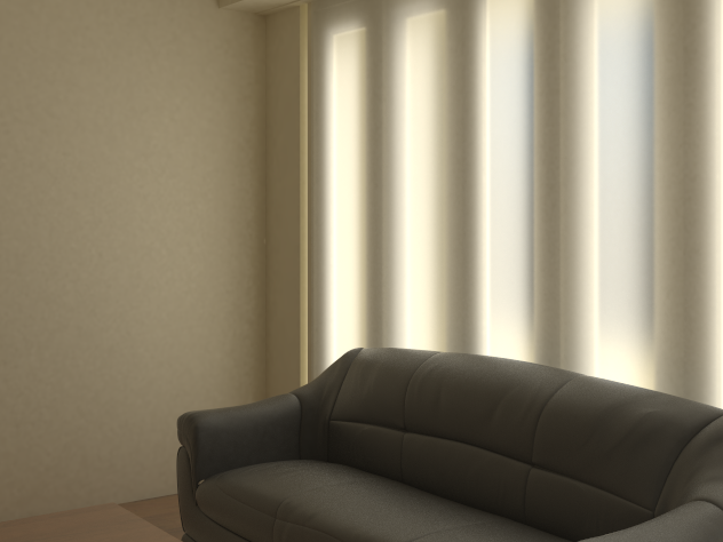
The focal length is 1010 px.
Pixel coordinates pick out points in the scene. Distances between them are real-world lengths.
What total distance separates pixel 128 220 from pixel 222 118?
0.78 meters

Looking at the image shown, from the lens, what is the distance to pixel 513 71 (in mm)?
4095

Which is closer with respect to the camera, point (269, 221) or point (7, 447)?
point (7, 447)

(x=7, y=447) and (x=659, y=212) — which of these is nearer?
(x=659, y=212)

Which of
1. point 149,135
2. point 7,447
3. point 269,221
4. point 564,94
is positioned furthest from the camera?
point 269,221

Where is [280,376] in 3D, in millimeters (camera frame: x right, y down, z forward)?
(-444, 579, 5598)

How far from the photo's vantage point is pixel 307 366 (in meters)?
5.46

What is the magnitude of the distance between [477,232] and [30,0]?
8.00 ft

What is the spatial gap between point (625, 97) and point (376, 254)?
1.57 metres

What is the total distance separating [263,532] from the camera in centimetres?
373

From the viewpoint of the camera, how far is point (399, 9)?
465 cm

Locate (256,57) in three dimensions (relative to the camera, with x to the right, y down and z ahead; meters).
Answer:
(-0.58, -1.19, 5.59)

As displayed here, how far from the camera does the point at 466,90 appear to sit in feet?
14.2

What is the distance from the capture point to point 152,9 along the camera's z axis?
5195mm

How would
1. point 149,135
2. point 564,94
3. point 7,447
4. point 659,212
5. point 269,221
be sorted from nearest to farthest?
point 659,212
point 564,94
point 7,447
point 149,135
point 269,221

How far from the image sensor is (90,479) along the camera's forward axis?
5.12 m

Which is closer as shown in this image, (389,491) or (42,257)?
(389,491)

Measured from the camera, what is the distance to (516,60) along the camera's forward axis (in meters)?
4.08

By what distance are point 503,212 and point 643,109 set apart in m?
0.78

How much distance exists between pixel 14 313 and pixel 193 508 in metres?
1.39

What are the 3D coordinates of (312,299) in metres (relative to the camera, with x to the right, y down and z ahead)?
(-0.25, 0.14, 5.29)

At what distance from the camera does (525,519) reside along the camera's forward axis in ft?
11.6

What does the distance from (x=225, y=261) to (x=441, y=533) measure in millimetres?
2630
